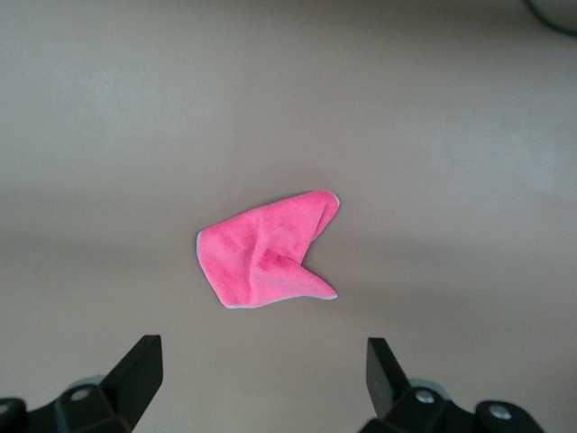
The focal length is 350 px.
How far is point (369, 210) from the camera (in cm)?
52.7
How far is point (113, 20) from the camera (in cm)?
47.1
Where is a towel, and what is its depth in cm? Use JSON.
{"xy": [269, 255], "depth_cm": 51.9}
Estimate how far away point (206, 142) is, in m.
0.503
